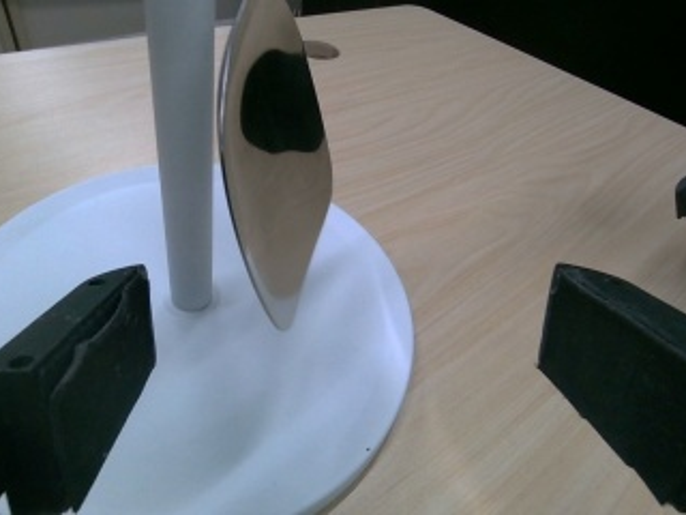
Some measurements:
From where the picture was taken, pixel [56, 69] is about 35.7 cm away.
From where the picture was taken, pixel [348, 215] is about 27.3 cm away.
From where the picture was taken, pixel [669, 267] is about 31.8 cm away.
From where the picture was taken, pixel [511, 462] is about 19.8 cm away.
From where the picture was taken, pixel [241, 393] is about 18.3 cm away.
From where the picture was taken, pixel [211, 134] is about 15.5 cm away.
